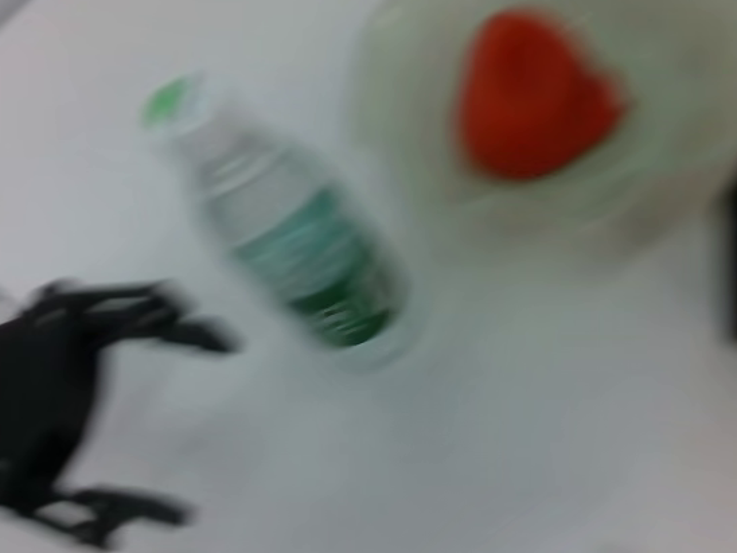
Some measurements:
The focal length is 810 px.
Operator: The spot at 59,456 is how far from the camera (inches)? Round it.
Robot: 13
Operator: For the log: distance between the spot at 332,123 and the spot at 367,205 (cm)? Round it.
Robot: 7
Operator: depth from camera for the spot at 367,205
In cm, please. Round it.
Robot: 48
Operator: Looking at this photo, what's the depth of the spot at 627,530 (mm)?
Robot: 337
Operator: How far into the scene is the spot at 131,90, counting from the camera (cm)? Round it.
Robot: 60
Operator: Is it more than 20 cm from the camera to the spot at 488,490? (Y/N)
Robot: Y
